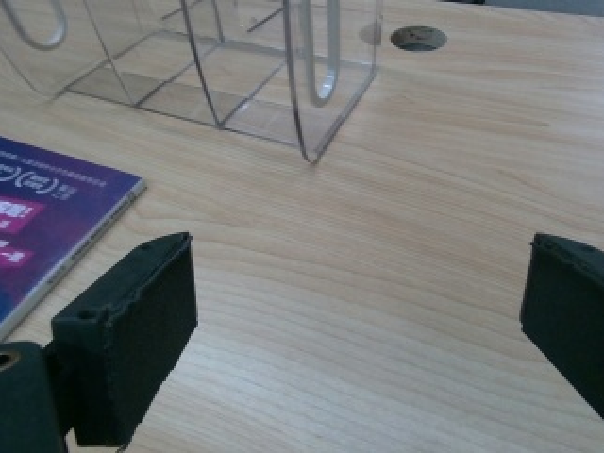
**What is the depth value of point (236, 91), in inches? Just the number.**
12.8

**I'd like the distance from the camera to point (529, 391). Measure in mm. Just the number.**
162

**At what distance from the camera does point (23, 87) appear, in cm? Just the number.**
35.9

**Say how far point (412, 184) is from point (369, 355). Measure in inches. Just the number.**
4.4

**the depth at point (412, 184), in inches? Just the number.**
9.6

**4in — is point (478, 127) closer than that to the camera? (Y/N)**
N

